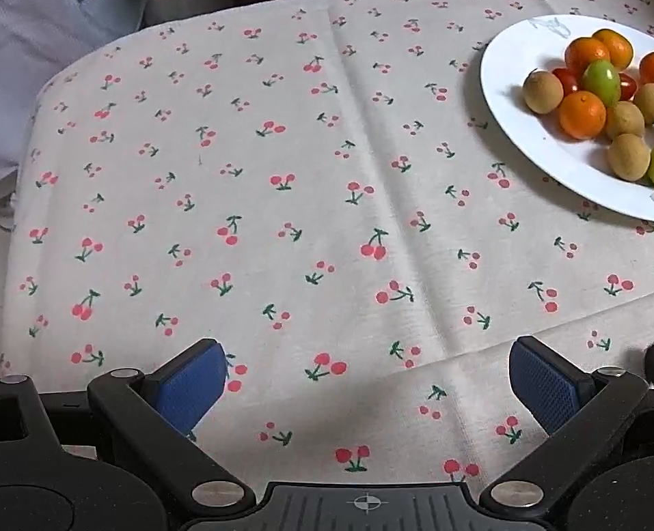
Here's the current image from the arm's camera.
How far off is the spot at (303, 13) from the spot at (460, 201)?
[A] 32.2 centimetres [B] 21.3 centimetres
[B] 21.3 centimetres
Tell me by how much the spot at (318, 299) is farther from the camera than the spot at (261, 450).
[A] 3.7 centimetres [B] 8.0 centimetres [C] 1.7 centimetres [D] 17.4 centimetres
[A] 3.7 centimetres
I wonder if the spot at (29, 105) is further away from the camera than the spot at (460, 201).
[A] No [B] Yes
[B] Yes
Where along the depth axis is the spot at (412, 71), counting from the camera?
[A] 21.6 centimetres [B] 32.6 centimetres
[B] 32.6 centimetres
